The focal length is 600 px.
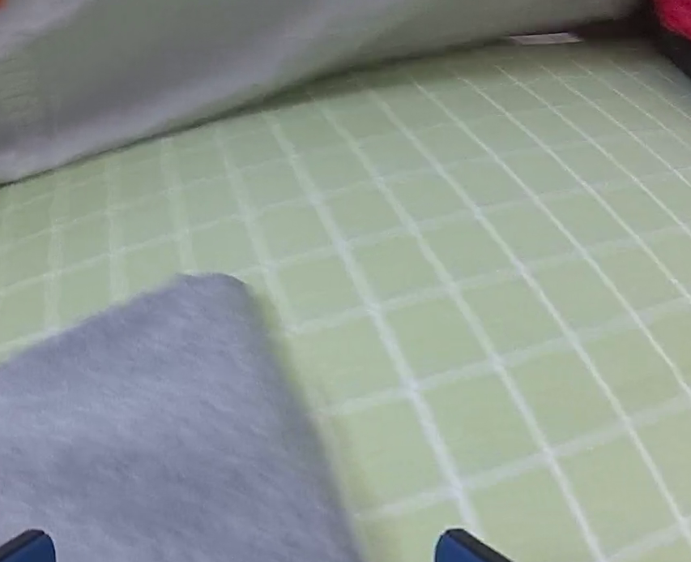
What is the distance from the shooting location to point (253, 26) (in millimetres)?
378

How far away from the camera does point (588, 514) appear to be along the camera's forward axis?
19.0 centimetres

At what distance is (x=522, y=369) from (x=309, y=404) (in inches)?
3.45

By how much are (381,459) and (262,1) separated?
30.0cm

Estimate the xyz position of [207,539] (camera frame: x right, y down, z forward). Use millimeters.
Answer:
(-45, 87, 187)

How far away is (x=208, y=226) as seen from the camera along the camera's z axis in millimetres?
325

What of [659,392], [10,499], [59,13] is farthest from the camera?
[59,13]

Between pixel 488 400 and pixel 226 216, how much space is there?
179 millimetres

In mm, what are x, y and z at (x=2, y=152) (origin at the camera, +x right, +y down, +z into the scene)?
(-243, -104, 385)

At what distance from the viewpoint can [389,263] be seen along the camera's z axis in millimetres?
290

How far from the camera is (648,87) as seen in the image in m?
0.435

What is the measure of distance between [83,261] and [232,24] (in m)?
0.186

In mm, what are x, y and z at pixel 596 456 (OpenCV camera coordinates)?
(96, 61, 206)

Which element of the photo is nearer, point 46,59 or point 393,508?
point 393,508

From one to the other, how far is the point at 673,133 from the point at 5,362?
1.449ft

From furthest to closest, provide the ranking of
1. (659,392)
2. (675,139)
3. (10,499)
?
(675,139) > (659,392) > (10,499)

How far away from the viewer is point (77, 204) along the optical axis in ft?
1.179

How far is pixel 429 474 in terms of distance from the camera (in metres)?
0.206

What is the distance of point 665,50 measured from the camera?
1.571ft

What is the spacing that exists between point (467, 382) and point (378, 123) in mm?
217

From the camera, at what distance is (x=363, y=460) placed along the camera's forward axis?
21.2 centimetres

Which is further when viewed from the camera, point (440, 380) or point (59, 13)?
point (59, 13)
